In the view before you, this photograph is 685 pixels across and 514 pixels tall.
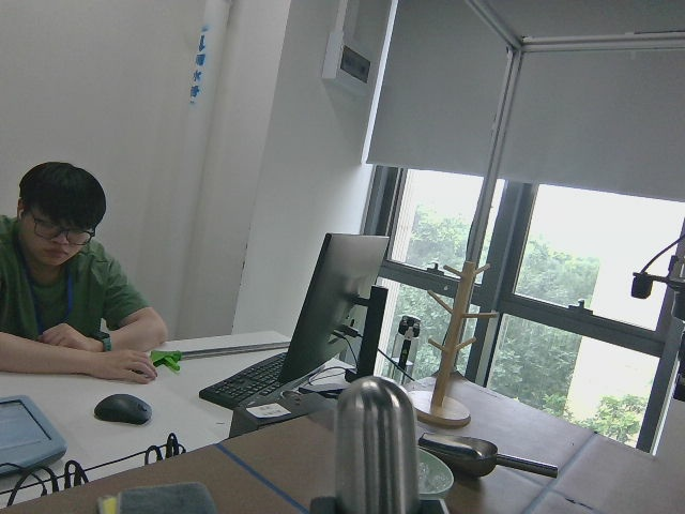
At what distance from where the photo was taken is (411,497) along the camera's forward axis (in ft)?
0.452

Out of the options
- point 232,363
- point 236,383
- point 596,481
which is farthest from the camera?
point 232,363

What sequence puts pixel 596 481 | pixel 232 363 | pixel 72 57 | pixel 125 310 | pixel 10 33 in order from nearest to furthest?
pixel 596 481
pixel 232 363
pixel 125 310
pixel 10 33
pixel 72 57

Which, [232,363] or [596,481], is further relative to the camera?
[232,363]

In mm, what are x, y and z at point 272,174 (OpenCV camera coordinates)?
(-273, -333, 1927)

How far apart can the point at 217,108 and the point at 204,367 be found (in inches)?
48.62

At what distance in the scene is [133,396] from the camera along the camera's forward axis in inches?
39.25

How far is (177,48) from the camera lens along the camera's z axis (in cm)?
205.5

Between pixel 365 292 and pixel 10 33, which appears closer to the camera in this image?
pixel 365 292

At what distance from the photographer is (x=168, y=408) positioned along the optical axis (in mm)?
1026

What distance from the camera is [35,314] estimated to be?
49.16 inches

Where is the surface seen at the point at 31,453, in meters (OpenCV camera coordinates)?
(-0.484, 0.301, 0.770)

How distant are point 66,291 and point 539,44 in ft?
5.331

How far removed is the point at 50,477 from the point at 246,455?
305mm

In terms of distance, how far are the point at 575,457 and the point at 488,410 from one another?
6.79 inches

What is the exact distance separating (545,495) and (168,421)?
2.303ft

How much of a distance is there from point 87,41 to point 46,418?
1499 mm

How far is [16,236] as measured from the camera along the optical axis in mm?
1203

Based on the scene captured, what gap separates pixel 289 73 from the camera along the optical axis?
187.4 centimetres

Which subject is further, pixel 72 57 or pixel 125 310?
pixel 72 57

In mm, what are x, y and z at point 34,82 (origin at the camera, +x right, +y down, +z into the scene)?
(-1080, -620, 1736)

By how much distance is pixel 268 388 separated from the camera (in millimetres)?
1151

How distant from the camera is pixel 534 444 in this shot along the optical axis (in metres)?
0.938
